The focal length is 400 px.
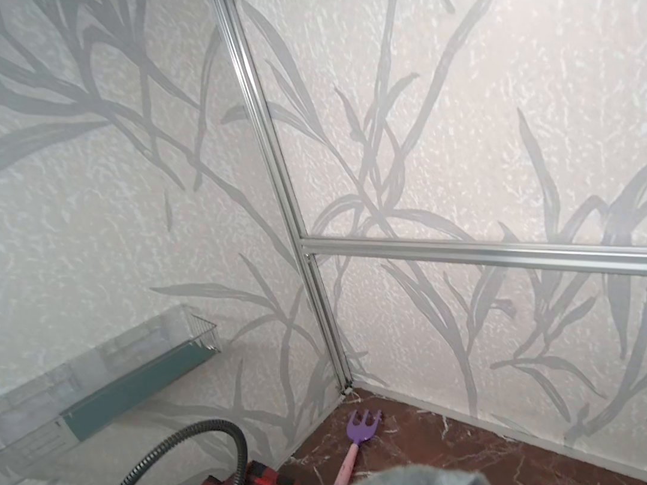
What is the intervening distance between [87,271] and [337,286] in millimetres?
499

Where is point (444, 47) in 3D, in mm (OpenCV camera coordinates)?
(185, -275, 607)

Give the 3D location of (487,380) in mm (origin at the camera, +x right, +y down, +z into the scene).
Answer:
(345, 274, 789)

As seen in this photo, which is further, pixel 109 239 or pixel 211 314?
pixel 211 314

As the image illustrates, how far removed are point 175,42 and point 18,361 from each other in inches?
22.54

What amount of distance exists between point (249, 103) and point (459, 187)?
50.0cm

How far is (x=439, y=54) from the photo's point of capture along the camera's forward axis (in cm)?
61.7

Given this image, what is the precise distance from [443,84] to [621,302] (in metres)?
0.422

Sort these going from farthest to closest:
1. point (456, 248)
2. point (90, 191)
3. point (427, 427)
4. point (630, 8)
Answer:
1. point (427, 427)
2. point (90, 191)
3. point (456, 248)
4. point (630, 8)

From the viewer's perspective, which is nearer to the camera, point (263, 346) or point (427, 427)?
point (427, 427)

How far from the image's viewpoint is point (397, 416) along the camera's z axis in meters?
0.917

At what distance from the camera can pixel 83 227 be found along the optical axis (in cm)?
75.3

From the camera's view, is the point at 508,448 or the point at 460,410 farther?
the point at 460,410

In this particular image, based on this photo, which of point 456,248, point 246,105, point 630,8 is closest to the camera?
point 630,8

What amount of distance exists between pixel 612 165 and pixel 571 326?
0.871ft

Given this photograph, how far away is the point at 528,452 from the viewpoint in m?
0.701

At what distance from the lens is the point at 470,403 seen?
0.846m

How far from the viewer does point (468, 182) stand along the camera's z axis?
2.176ft

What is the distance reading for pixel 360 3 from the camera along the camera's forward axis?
68.2 cm

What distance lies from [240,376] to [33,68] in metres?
0.621

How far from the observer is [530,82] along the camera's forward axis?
0.537 m

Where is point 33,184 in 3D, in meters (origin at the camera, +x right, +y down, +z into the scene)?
(-0.428, -0.079, 0.711)

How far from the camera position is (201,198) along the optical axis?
882mm
